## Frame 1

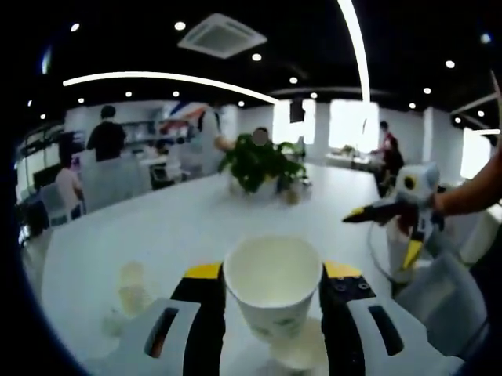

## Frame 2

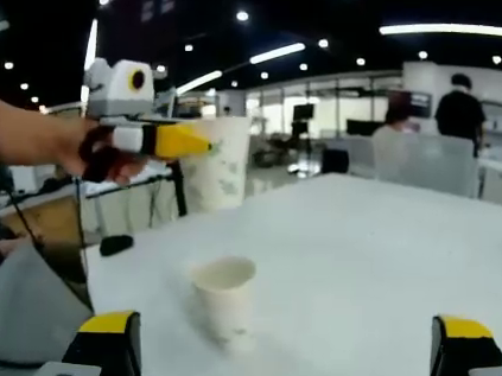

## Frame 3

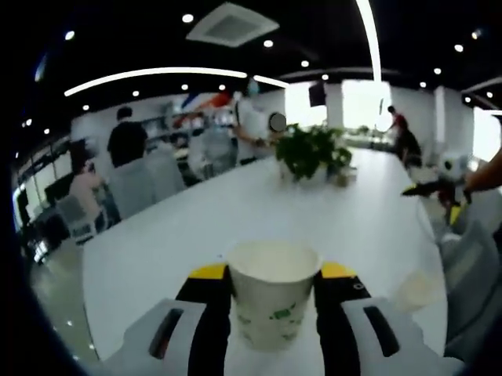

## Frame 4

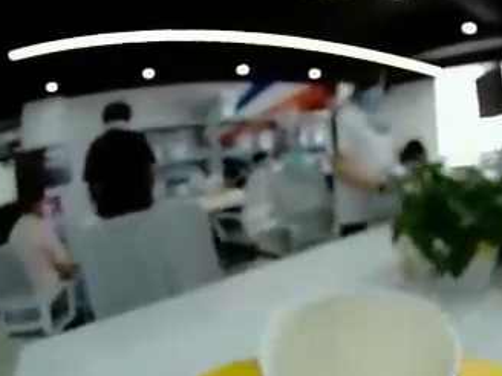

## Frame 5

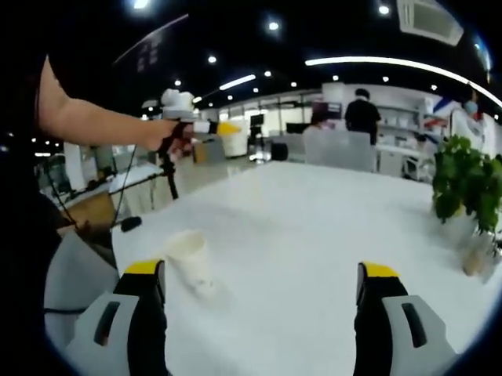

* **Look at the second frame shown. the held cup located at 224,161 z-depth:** 21 cm
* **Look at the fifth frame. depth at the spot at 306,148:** 117 cm
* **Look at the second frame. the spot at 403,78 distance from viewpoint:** 406 cm
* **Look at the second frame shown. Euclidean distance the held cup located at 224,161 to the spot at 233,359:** 23 cm
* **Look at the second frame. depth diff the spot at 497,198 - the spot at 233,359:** 136 cm
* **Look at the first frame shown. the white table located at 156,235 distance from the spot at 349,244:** 61 cm
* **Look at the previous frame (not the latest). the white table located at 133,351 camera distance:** 64 cm
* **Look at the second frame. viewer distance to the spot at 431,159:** 92 cm
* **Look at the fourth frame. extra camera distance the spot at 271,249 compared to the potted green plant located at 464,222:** 208 cm
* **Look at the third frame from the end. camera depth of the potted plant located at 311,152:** 68 cm
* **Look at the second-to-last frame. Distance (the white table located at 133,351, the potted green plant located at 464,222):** 76 cm
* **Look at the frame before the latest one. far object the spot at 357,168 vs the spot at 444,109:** the spot at 444,109
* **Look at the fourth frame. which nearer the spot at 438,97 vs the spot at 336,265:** the spot at 336,265
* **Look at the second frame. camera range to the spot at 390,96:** 256 cm
